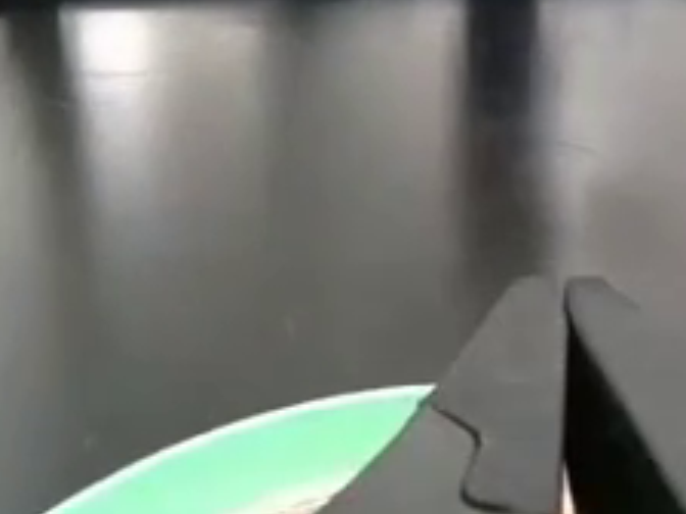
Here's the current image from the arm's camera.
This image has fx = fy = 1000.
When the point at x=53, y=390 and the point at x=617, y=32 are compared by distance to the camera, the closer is the point at x=53, y=390.
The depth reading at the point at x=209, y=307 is 0.393 m.
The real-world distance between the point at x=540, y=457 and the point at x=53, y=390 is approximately 0.315 m.
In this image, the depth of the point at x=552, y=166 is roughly 0.457 m.
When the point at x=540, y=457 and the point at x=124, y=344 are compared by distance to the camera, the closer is the point at x=540, y=457.
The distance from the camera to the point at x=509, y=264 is 0.396 m.
